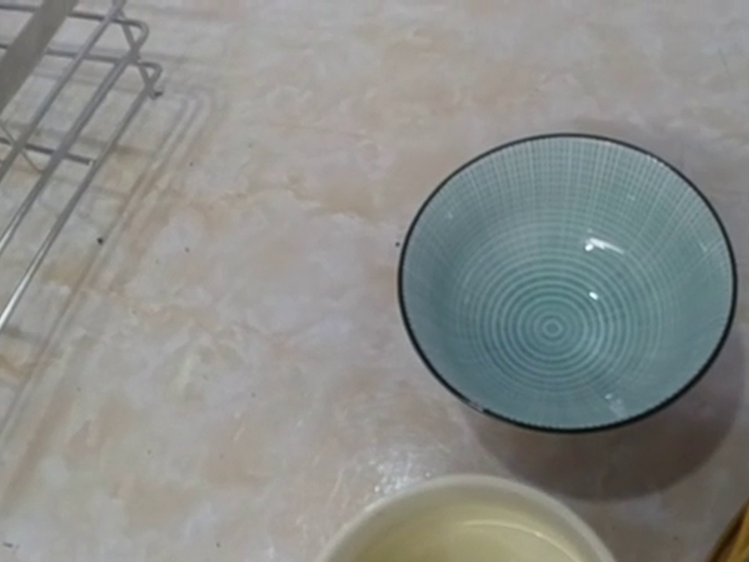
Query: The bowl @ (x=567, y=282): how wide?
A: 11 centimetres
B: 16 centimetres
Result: A
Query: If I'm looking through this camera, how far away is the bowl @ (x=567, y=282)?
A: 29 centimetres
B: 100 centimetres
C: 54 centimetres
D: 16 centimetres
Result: A
